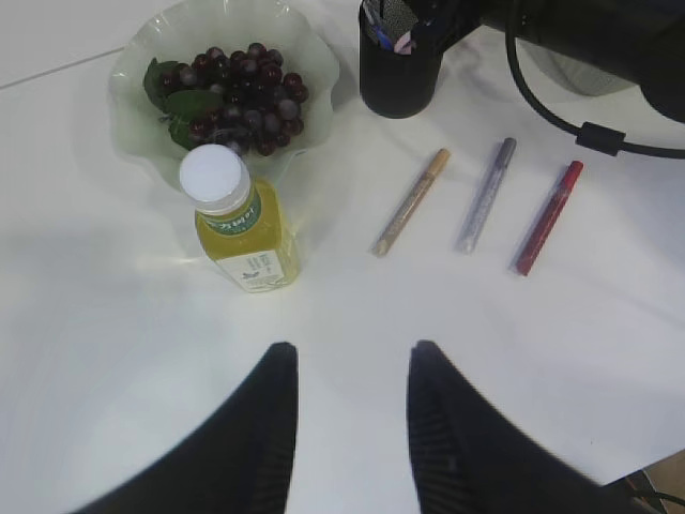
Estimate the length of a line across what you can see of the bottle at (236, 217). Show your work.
Actual size ≈ 6.0 cm
Edges: (198, 233), (277, 202)
Size in pixels = √((277 − 198)² + (233 − 202)²) = 85 px
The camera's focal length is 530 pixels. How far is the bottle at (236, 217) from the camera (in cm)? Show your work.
Depth = focal length × actual size ÷ size in pixels = 530 × 6.0 ÷ 85 = 37.4 cm
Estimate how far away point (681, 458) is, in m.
0.466
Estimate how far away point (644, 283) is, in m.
0.493
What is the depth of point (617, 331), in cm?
48.0
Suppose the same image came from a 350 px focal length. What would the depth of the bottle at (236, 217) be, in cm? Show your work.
Depth = focal length × actual size ÷ size in pixels = 350 × 6.0 ÷ 85 = 24.7 cm
